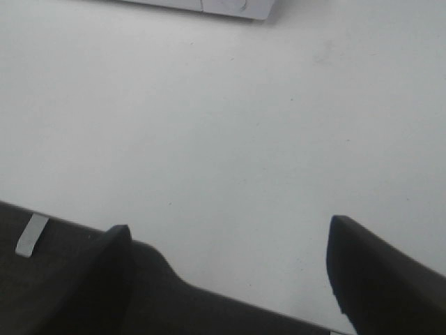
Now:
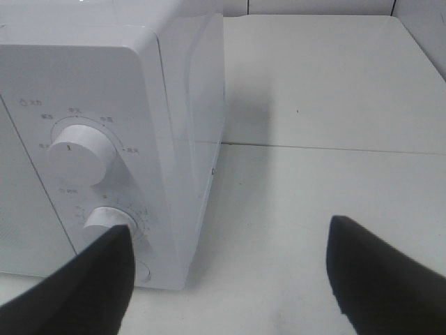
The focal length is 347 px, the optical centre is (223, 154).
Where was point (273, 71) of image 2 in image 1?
out of view
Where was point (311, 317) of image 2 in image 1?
[358, 53]
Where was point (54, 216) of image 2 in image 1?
out of view
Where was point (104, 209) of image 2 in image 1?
out of view
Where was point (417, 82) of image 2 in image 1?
out of view
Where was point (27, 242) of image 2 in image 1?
out of view
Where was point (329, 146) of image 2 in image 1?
out of view
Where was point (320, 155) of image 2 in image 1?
out of view
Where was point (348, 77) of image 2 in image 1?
out of view
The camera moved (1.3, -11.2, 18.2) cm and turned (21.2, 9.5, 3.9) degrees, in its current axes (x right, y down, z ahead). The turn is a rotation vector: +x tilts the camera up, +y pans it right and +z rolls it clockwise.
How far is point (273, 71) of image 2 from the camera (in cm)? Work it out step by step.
In image 1: out of view, so can't triangulate
Depth: about 72.1 cm
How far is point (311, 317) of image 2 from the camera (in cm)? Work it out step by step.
In image 1: (358, 53)
Lens distortion: small
Corrected for the turn = (358, 53) rotated by (-21.2, -9.5, -3.9) degrees = (289, 180)
Shift in y = 180 - 317 = -137 px
Pixels from centre = 180 - 154 = 26 px
Depth = (focal length * move down - pixels from centre * move ahead) / shift = (347 * (-11.2) - 26 * 18.2) / (-137) = (-3886.4 - 473.2) / (-137) = -4359.6 / (-137) = 31.8 cm
